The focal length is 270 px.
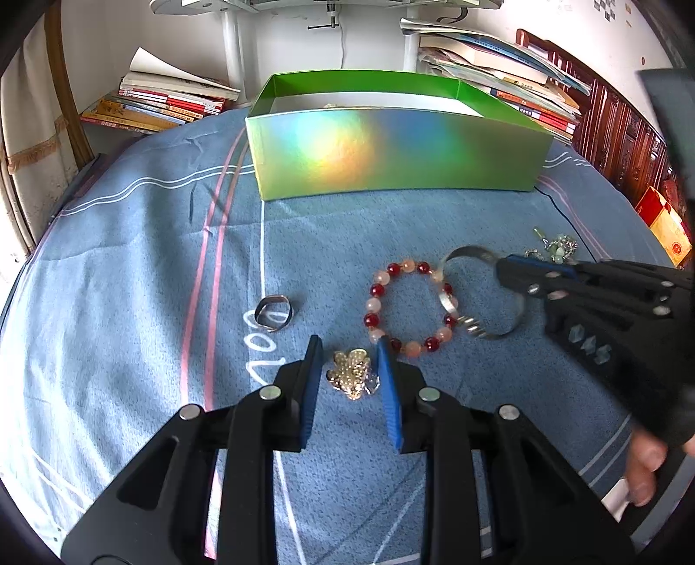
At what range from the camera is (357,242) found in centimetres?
17.7

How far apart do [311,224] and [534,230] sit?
0.192 m

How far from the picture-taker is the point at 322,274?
0.161 metres

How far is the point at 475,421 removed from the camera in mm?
66

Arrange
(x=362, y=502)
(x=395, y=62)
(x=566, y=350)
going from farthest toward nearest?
(x=395, y=62), (x=566, y=350), (x=362, y=502)

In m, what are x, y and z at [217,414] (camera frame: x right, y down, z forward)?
(-0.041, 0.044, 0.069)

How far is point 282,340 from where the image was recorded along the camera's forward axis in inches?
5.25

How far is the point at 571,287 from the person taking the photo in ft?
0.342

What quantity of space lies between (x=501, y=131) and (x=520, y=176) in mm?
63

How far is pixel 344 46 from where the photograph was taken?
41.1cm

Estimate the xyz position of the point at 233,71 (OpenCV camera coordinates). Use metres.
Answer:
(-0.214, -0.385, 0.359)

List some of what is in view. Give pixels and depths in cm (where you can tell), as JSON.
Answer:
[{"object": "silver bangle", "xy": [448, 300]}, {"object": "blue cloth", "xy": [130, 283], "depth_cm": 15.2}, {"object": "open green holographic box", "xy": [391, 152], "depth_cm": 18.5}, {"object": "gold flower brooch", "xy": [353, 374], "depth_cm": 11.8}, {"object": "twisted silver ring", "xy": [261, 311]}]

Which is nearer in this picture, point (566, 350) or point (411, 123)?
point (566, 350)

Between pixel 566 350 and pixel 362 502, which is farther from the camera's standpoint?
pixel 566 350

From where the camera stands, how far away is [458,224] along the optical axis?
192 mm

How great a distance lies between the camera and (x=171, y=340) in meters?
0.128

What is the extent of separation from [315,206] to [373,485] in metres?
0.187

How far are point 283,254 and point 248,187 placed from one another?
0.095m
